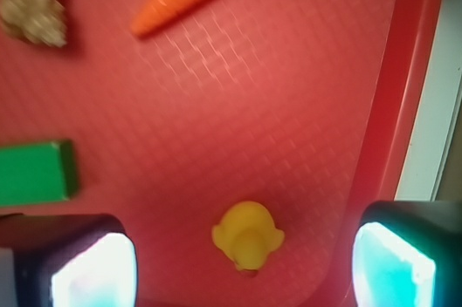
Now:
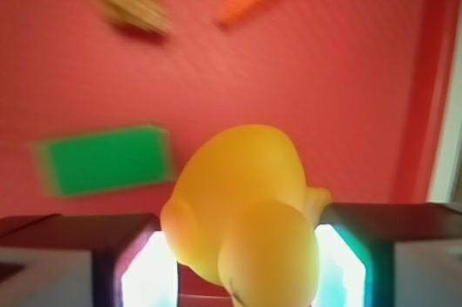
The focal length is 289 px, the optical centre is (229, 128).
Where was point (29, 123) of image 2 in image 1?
out of view
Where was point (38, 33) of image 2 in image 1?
out of view
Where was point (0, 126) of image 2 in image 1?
out of view
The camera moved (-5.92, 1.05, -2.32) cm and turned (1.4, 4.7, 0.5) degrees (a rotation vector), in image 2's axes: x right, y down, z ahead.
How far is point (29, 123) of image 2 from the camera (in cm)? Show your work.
Same point in image 1: out of view, so can't triangulate
Estimated depth ≈ 15.0 cm
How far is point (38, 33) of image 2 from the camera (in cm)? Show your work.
Same point in image 1: out of view, so can't triangulate
Estimated depth ≈ 14.6 cm
